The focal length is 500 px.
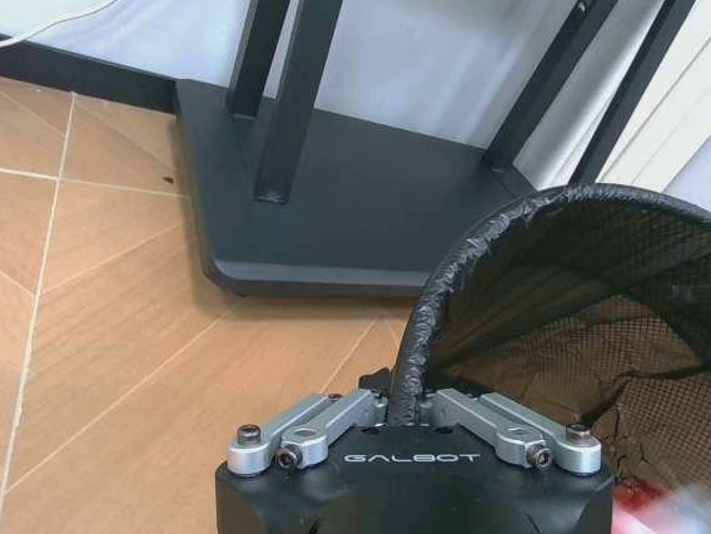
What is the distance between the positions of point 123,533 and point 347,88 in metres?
0.762

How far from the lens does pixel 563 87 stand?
3.133 feet

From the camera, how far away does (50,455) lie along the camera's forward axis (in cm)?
38.9

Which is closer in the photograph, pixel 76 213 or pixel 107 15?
pixel 76 213

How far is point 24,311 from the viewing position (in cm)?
47.2

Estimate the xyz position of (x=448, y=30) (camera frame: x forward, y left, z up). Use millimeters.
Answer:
(877, -167, 422)

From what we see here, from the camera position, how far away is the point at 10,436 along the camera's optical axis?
15.31 inches

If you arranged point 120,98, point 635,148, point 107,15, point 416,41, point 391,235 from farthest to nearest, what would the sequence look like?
point 635,148, point 416,41, point 120,98, point 107,15, point 391,235

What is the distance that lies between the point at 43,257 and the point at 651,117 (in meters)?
1.071

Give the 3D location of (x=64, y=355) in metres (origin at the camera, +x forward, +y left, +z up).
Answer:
(0.455, 0.266, -0.081)

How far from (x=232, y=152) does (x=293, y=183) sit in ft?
0.373

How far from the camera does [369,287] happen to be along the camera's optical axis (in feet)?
1.907

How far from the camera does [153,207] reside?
65.3 centimetres

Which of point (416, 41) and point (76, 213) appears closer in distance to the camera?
point (76, 213)

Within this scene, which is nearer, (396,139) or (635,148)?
(396,139)

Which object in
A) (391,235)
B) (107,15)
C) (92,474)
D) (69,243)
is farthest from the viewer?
(107,15)

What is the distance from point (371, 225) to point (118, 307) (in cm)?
31.8

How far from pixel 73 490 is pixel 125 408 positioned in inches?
3.07

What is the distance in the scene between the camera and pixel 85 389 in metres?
0.439

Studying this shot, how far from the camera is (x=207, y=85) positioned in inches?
30.31

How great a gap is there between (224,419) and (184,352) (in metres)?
0.085

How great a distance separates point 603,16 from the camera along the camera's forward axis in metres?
0.810

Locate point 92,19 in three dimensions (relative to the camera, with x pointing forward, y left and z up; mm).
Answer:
(720, 379, 356)
